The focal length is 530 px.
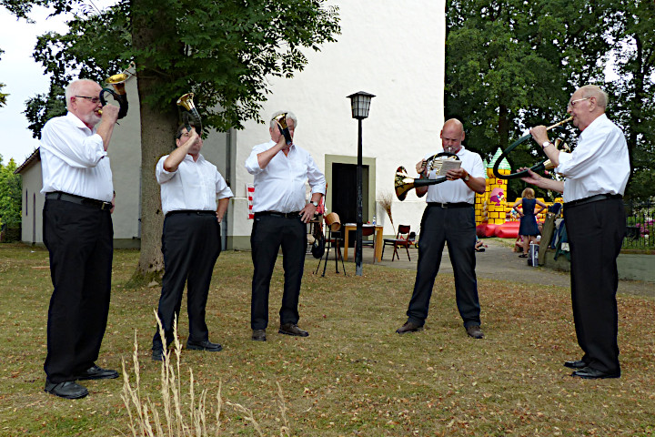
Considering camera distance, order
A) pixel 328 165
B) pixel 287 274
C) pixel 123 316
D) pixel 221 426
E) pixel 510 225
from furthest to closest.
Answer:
pixel 510 225 → pixel 328 165 → pixel 123 316 → pixel 287 274 → pixel 221 426

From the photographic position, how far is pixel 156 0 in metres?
6.79

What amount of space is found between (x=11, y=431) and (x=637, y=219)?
11102 mm

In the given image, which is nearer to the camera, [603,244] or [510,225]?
[603,244]

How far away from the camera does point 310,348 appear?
4.52m

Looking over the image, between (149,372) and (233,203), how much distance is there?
11025 millimetres

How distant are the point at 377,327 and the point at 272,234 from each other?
157cm

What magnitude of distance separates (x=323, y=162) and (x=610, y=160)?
489 inches

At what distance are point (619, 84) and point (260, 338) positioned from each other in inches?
1051

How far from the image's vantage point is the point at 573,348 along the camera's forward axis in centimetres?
462

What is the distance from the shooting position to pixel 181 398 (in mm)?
3207

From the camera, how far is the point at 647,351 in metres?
4.50

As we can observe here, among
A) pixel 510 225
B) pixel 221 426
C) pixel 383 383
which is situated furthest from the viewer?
pixel 510 225

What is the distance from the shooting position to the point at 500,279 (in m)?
9.23

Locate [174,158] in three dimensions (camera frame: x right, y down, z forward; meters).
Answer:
(-1.14, -0.44, 3.93)

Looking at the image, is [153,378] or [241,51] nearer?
[153,378]

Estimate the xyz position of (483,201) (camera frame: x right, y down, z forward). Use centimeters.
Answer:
(626, -68, 2128)

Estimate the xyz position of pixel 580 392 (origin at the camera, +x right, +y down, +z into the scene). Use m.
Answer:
(1.63, 1.12, 3.42)

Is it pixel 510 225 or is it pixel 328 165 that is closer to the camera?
pixel 328 165

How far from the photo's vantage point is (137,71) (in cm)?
754

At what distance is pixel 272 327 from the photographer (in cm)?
535

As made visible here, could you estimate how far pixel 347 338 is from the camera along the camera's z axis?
16.2 feet

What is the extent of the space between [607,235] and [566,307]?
3.13 meters
